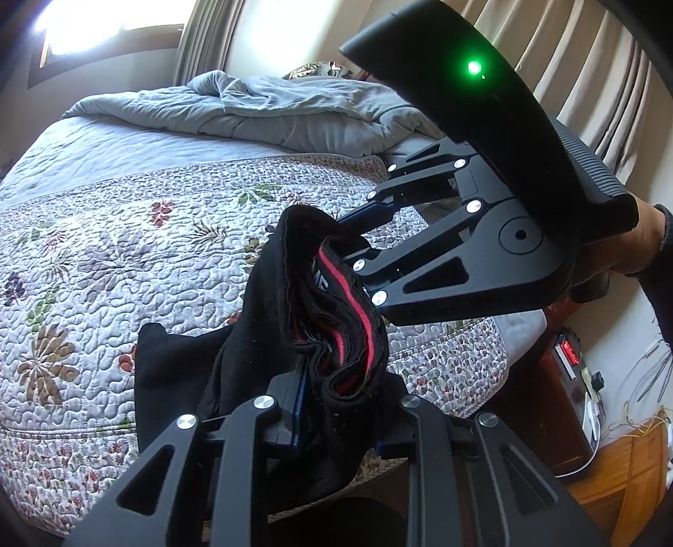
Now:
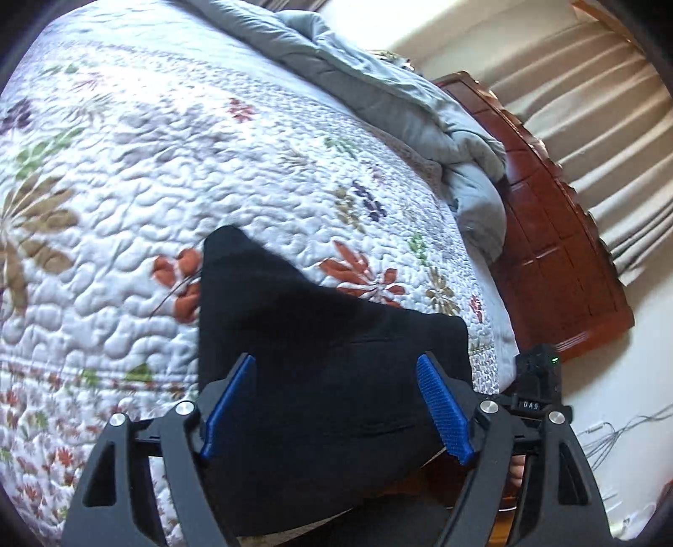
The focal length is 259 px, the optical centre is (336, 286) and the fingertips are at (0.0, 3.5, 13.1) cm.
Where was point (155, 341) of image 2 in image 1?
[129, 404]
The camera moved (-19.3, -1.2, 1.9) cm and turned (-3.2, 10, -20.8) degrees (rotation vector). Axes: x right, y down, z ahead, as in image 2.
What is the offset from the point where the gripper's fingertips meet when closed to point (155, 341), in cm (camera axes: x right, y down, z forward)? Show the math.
Same point in image 1: (129, 404)
Lens distortion: too large to triangulate
Depth ≈ 15.2 cm
Right of the camera ≈ -13.1 cm
Down from the camera ≈ 4.0 cm
From the fingertips = (right, down, depth) − fingertips = (-13.1, 4.0, 15.2) − (0.0, 3.5, 13.1) = (-13.1, 0.5, 2.1) cm
If I closed now, would that point be between the fingertips? no
